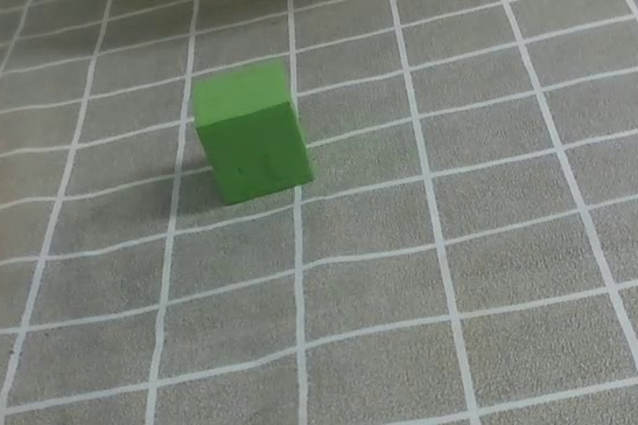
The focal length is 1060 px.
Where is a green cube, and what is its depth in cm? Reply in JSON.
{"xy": [250, 133], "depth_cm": 38.6}
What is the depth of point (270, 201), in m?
0.40
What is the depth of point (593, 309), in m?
0.32
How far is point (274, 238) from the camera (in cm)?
38.1
